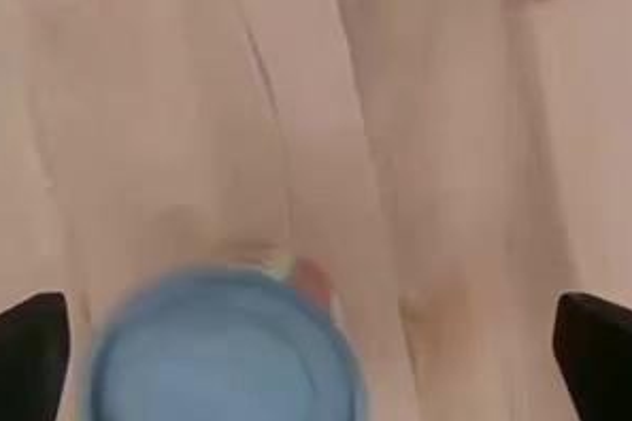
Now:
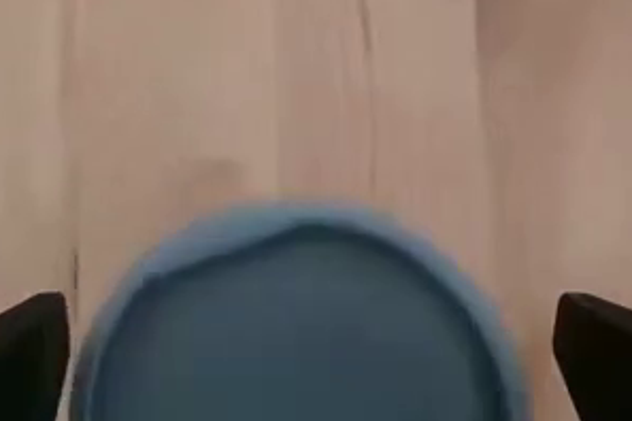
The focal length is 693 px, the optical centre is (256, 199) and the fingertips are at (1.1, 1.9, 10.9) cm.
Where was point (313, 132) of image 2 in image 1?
[240, 173]
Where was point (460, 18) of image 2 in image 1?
[339, 60]
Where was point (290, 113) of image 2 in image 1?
[220, 162]
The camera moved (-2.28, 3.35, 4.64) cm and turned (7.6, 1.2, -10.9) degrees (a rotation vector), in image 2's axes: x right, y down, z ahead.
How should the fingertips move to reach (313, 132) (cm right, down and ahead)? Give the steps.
In image 1: (240, 173)
Lens distortion: small
Corrected for the turn = (240, 173) rotated by (-7.6, -1.2, 10.9) degrees = (222, 261)
Parallax in y = 261 - 132 = 129 px
Pixels from centre = 261 - 199 = 62 px
Depth = (focal length * move down - pixels from centre * move ahead) / parallax = (693 * 3.35 - 62 * 4.64) / 129 = (2321.55 - 287.68) / 129 = 2033.87 / 129 = 15.8 cm
Right of the camera = (x - centre x) * depth / focal length = (313 - 256) * 15.8 / 693 = 1.3 cm
Down from the camera = (y - centre y) * depth / focal length = (132 - 199) * 15.8 / 693 = -1.5 cm
Offset = (right, down, depth) - fingertips = (1.3, -1.5, 15.8) - (1.1, 1.9, 10.9) = (0.2, -3.4, 4.9) cm
Between the fingers? no
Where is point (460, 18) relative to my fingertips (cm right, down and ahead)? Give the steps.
In image 1: (339, 60)
Lens distortion: small
Corrected for the turn = (339, 60) rotated by (-7.6, -1.2, 10.9) degrees = (339, 170)
Parallax in y = 170 - 18 = 152 px
Pixels from centre = 170 - 199 = -29 px
Depth = (focal length * move down - pixels from centre * move ahead) / parallax = (693 * 3.35 - (-29) * 4.64) / 152 = (2321.55 - (-134.56)) / 152 = 2456.11 / 152 = 16.2 cm
Right of the camera = (x - centre x) * depth / focal length = (460 - 256) * 16.2 / 693 = 4.8 cm
Down from the camera = (y - centre y) * depth / focal length = (18 - 199) * 16.2 / 693 = -4.2 cm
Offset = (right, down, depth) - fingertips = (4.8, -4.2, 16.2) - (1.1, 1.9, 10.9) = (3.7, -6.1, 5.3) cm
Between the fingers? no
